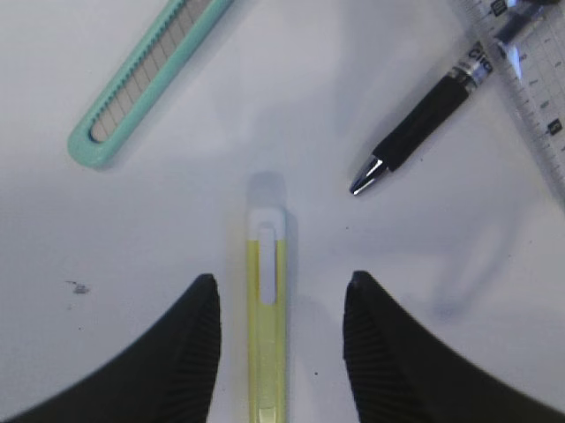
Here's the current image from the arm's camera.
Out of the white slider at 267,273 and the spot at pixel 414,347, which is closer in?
The spot at pixel 414,347.
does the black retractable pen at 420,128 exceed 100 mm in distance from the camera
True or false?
True.
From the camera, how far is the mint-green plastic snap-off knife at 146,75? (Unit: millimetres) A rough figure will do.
152 mm.
